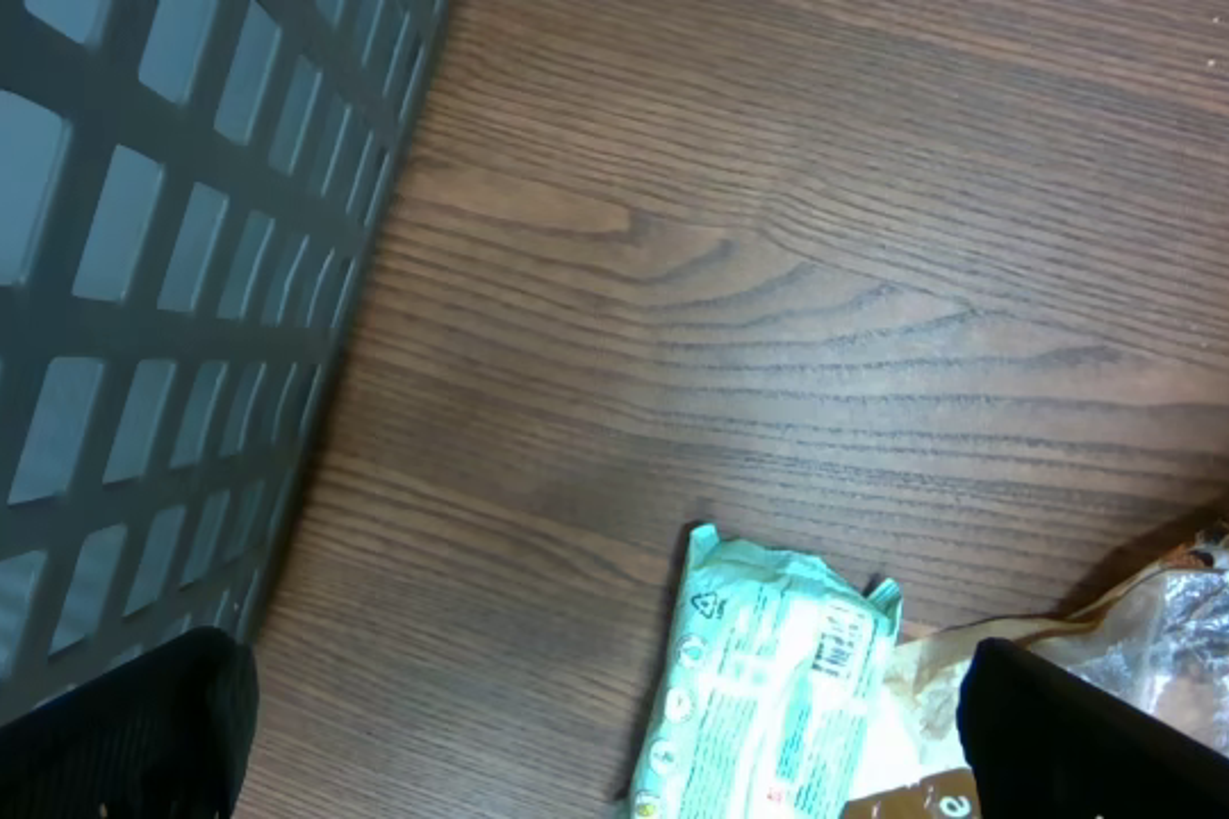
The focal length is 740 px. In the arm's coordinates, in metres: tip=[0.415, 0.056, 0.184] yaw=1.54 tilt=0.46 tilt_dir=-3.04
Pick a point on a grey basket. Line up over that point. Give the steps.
Grey basket: at (135, 149)
Going straight down, the gripper lands at: (625, 500)
Offset right in the image ≈ -0.080 m
Offset up in the image ≈ 0.078 m
Image right, in the arm's axes = (cos(yaw), sin(yaw)) = (cos(1.54), sin(1.54)) = (0.031, 1.000)
Image up, in the arm's axes = (-sin(yaw), cos(yaw)) = (-1.000, 0.031)
Move = offset right × image right + offset up × image up = -0.080 × (0.031, 1.000) + 0.078 × (-1.000, 0.031) = (-0.080, -0.078) m
New position = tip + move = (0.415, 0.056) + (-0.080, -0.078) = (0.335, -0.022) m
Distance to move = √((-0.080)² + (-0.078)²) = 0.112 m
Lined up already (within 0.02 m)? 0.112 ≥ 0.02, so no
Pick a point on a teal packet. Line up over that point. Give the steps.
Teal packet: at (784, 638)
Going straight down, the gripper lands at: (625, 500)
Offset right in the image ≈ 0.056 m
Offset up in the image ≈ -0.044 m
Image right, in the arm's axes = (cos(yaw), sin(yaw)) = (cos(1.54), sin(1.54)) = (0.031, 1.000)
Image up, in the arm's axes = (-sin(yaw), cos(yaw)) = (-1.000, 0.031)
Move = offset right × image right + offset up × image up = 0.056 × (0.031, 1.000) + (-0.044) × (-1.000, 0.031) = (0.046, 0.055) m
New position = tip + move = (0.415, 0.056) + (0.046, 0.055) = (0.461, 0.111) m
Distance to move = √(0.046² + 0.055²) = 0.072 m
Lined up already (within 0.02 m)? 0.072 ≥ 0.02, so no
